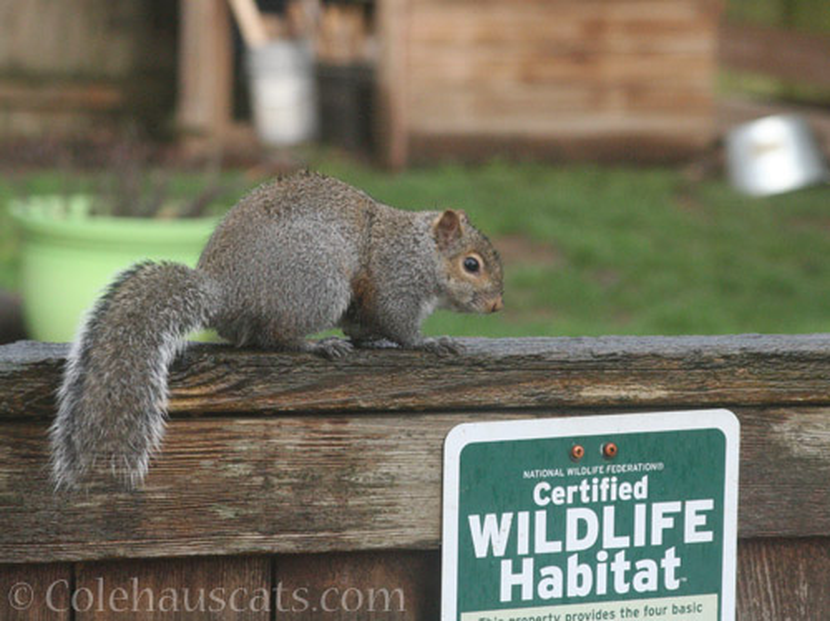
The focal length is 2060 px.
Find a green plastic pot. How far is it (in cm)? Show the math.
Position in the image: (88, 256)
Endpoints: (20, 279), (216, 218)
Span in pixels = √((216 - 20)² + (279 - 218)²) = 205 px
Physical span ≈ 32.1 cm
Depth = focal length · physical span / span in pixels = 2060 · 32.1 / 205 = 322.6 cm
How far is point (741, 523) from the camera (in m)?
1.913
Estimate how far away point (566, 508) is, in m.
1.864
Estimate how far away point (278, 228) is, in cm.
201.4
